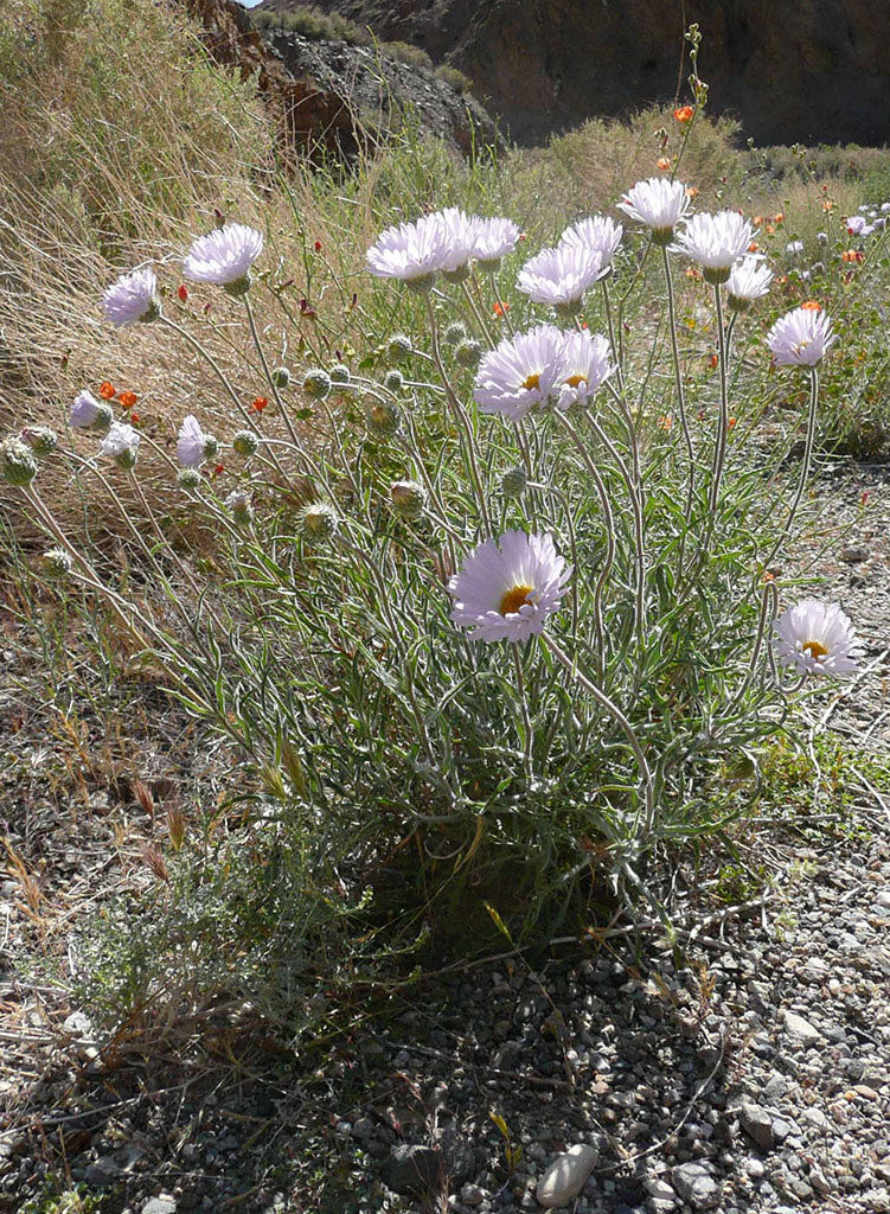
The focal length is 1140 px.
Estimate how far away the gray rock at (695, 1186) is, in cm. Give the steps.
Opposite edges: (672, 1186), (718, 1186)
Physical size ≈ 2.2 cm
Apparent size = 718 - 672 = 46 px
Depth = focal length · physical size / apparent size = 1140 · 2.2 / 46 = 54.5 cm
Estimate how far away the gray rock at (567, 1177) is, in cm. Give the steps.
Opposite edges: (588, 1145), (544, 1209)
Physical size ≈ 3.7 cm
Apparent size = √((588 - 544)² + (1209 - 1145)²) = 78 px
Depth = focal length · physical size / apparent size = 1140 · 3.7 / 78 = 54.1 cm
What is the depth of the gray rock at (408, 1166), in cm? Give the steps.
Opposite edges: (381, 1169), (443, 1169)
Physical size ≈ 3.0 cm
Apparent size = 443 - 381 = 62 px
Depth = focal length · physical size / apparent size = 1140 · 3.0 / 62 = 55.2 cm
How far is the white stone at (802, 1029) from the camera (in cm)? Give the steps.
Opposite edges: (783, 1020), (821, 1042)
Physical size ≈ 2.4 cm
Apparent size = √((821 - 783)² + (1042 - 1020)²) = 44 px
Depth = focal length · physical size / apparent size = 1140 · 2.4 / 44 = 62.2 cm
